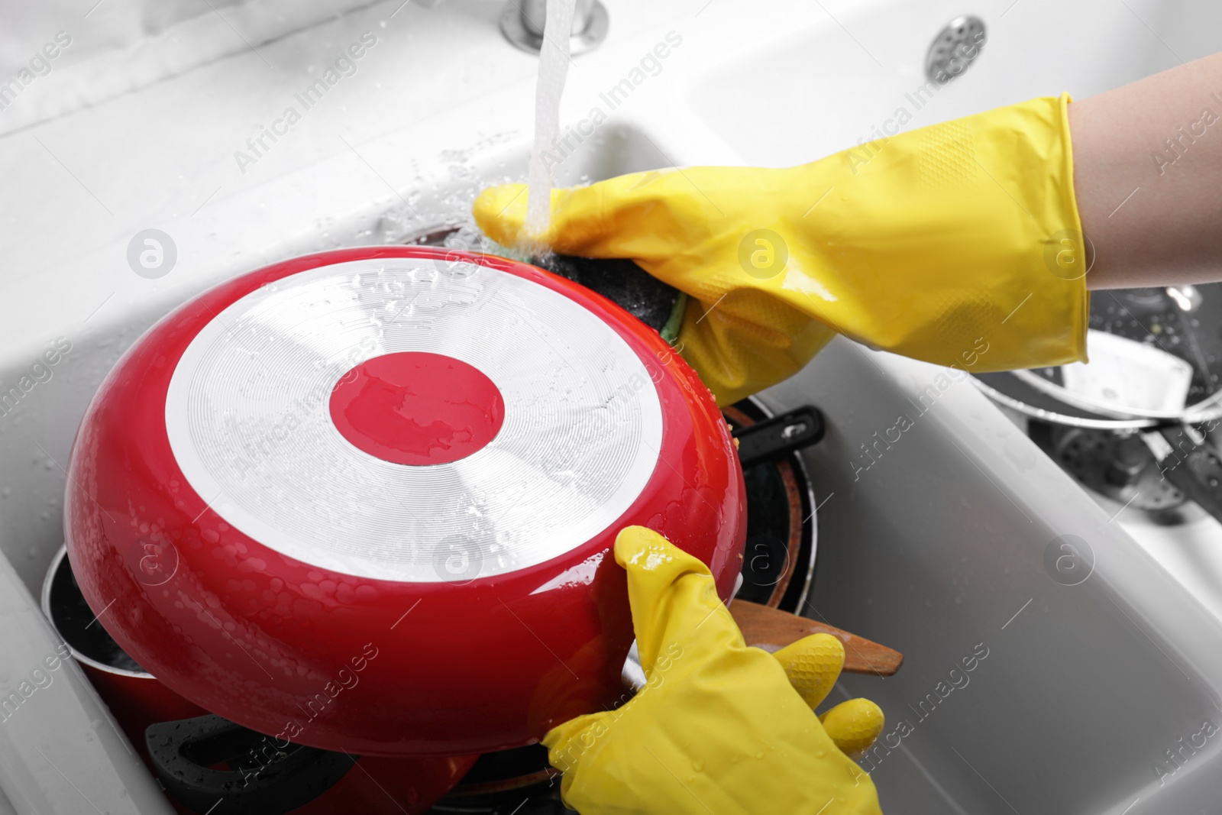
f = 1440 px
Q: Whats the length of the pan's aluminum base disc
A: 1872 millimetres
B: 858 millimetres
C: 393 millimetres
D: 180 millimetres
A: D
Q: How wide is the pot handle at (780,435) where the fingers would close on it?
A: 20 millimetres
Q: Give the 3D distance separating the yellow rubber glove at (851,247) and the pan's aluminum base disc at (385,460).
A: 144 millimetres
B: 232 millimetres
A: B
Q: Sanity check: how long is the red dot on pan base really?
A: 64 millimetres
B: 22 millimetres
C: 37 millimetres
A: A
Q: dist the red dot on pan base at (417,409) to the wooden spatula at (798,627)?
A: 218 millimetres
B: 143 millimetres
C: 331 millimetres
A: A
